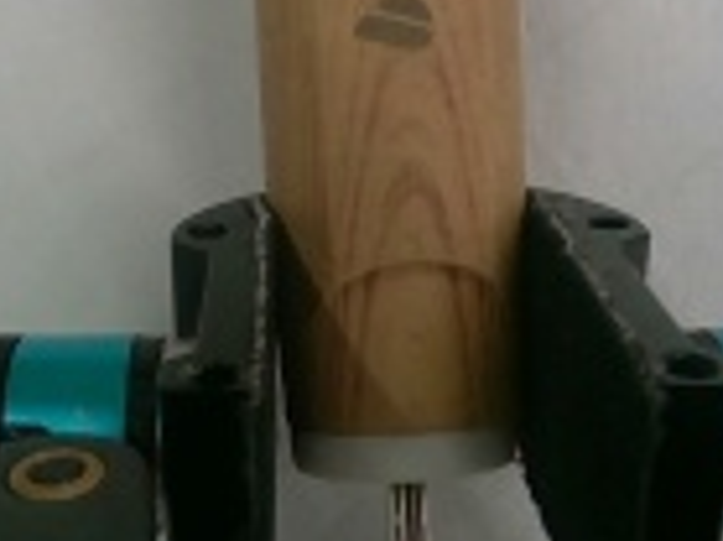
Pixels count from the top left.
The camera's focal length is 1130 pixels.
Q: Give the depth of the point at (x=299, y=527) relative to the camera. No need to be exact.
A: 117 mm
Q: distance camera the point at (x=174, y=85)
No need to be exact.
A: 125 mm
Q: What's the depth to the point at (x=569, y=122)? No need to be exact.
A: 125 mm
